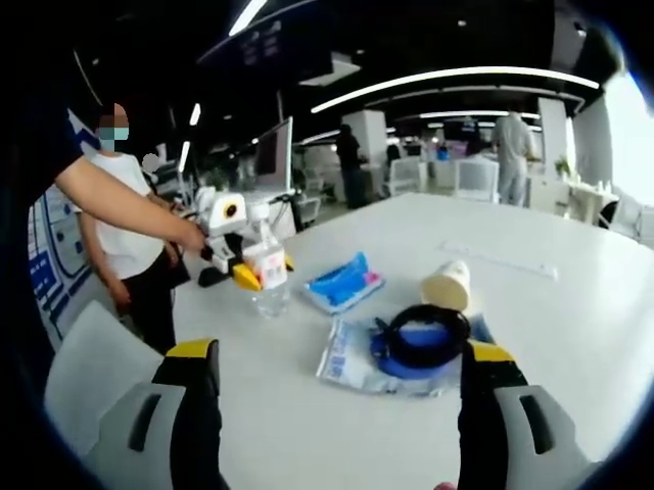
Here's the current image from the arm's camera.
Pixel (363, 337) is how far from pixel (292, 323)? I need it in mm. about 116 mm
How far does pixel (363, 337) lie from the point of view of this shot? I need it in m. about 0.263 m
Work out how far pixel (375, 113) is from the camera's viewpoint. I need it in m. about 4.340 m
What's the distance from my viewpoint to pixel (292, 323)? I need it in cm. about 31.7 cm
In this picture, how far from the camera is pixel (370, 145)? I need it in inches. about 178.9 in
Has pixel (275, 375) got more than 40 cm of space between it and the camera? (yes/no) no
